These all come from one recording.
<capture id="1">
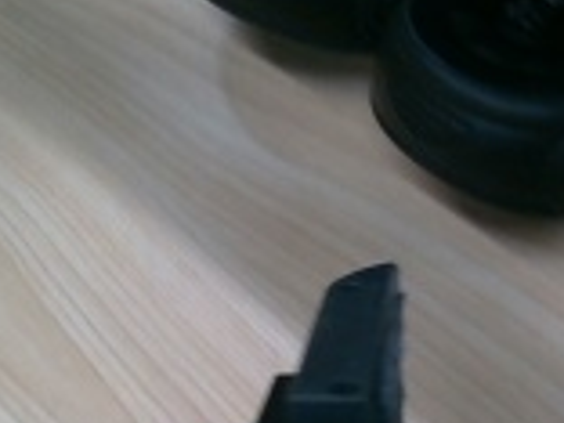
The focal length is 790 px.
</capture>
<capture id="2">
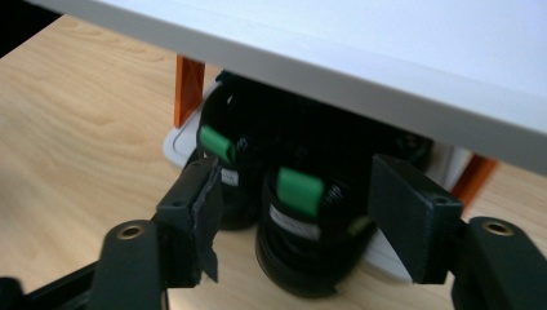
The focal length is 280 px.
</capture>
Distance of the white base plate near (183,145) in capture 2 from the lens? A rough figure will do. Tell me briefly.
Estimated at 0.26 m.
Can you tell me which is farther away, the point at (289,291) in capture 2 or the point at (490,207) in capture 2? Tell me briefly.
Looks like the point at (490,207) in capture 2.
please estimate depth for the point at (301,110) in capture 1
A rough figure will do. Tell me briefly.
Approximately 0.23 m.
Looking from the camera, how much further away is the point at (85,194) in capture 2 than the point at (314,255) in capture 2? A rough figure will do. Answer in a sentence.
The gap is 0.08 m.
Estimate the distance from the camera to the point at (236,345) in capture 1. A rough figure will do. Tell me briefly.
0.19 m.
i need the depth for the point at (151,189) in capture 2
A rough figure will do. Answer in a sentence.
I'd say 0.25 m.
